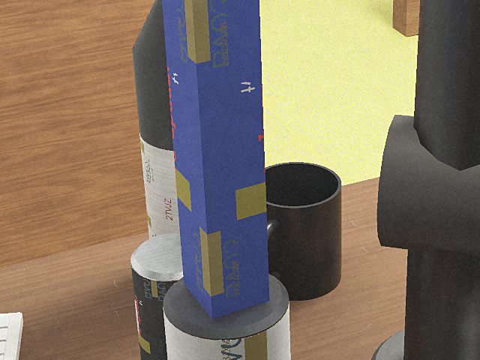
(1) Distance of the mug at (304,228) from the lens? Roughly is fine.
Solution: Approx. 101 centimeters.
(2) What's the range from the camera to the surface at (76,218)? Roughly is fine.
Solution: Approx. 244 centimeters.
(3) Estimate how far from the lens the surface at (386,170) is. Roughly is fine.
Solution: Approx. 79 centimeters.
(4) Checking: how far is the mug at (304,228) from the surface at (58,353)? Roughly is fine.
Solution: Approx. 24 centimeters.
